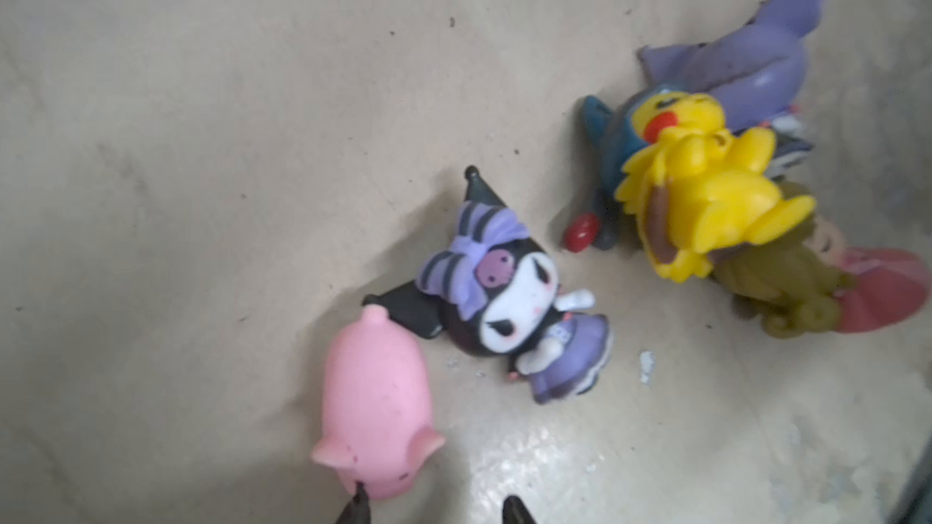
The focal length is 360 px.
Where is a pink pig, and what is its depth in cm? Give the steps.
Position in the image: (377, 442)
Endpoints: (323, 393), (431, 411)
Span in the image = sqrt((431 - 323)^2 + (411 - 393)^2) = 109 px
True span: about 2.9 cm
Distance from the camera = focal length * true span / span in the image = 360 * 2.9 / 109 = 9.6 cm
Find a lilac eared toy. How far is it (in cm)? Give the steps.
Position in the image: (481, 292)
Endpoints: (440, 251), (598, 374)
Span in the image = sqrt((598 - 440)^2 + (374 - 251)^2) = 200 px
True span: about 5.5 cm
Distance from the camera = focal length * true span / span in the image = 360 * 5.5 / 200 = 9.9 cm
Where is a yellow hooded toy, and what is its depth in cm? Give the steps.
Position in the image: (700, 196)
Endpoints: (658, 94), (739, 244)
Span in the image = sqrt((739 - 658)^2 + (244 - 94)^2) = 170 px
True span: about 4.8 cm
Distance from the camera = focal length * true span / span in the image = 360 * 4.8 / 170 = 10.2 cm
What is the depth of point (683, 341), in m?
0.136
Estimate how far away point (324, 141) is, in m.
0.125
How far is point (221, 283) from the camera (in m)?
0.114
